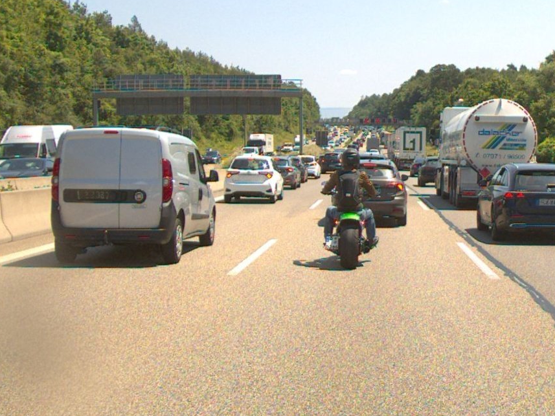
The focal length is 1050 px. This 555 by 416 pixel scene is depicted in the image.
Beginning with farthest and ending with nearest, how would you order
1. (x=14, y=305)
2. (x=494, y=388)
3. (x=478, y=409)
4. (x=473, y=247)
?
(x=473, y=247), (x=14, y=305), (x=494, y=388), (x=478, y=409)

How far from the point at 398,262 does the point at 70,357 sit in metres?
8.02

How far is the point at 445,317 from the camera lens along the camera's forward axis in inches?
402

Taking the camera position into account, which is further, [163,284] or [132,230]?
[132,230]

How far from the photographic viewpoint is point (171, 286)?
42.1ft

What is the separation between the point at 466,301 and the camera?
37.2 ft

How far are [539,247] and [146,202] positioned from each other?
292 inches

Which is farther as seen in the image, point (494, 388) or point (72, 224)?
point (72, 224)

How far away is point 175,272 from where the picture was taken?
14.4 meters

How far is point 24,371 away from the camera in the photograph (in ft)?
25.6

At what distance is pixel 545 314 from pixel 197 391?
15.1 feet

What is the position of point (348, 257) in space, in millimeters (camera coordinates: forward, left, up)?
(14522, -983, -657)

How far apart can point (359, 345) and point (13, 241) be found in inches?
459

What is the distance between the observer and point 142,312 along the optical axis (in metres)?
10.7

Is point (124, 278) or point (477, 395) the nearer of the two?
point (477, 395)

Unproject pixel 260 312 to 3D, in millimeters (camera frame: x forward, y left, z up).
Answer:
(10622, 169, -994)

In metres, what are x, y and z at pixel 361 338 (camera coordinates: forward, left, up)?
(8.98, -0.72, -1.06)

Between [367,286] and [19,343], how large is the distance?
196 inches

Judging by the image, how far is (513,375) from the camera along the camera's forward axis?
7390mm

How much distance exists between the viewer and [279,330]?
9.43 meters

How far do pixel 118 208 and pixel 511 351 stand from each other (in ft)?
24.7

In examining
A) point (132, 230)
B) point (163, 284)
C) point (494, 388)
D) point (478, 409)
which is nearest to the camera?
point (478, 409)

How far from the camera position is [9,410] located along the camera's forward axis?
6610 mm
